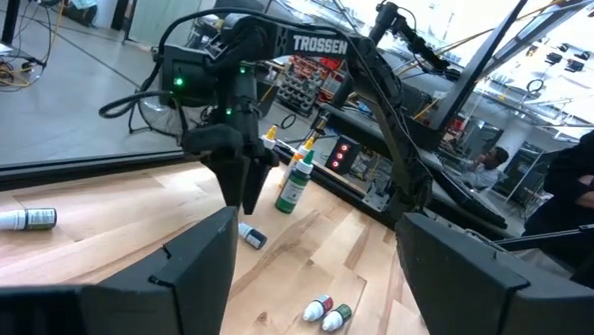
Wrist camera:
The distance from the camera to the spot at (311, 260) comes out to 1.6 feet.
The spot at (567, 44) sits 12.1 feet from the camera.
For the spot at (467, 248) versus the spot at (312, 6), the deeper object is the spot at (312, 6).
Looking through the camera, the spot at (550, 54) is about 12.3 feet away.
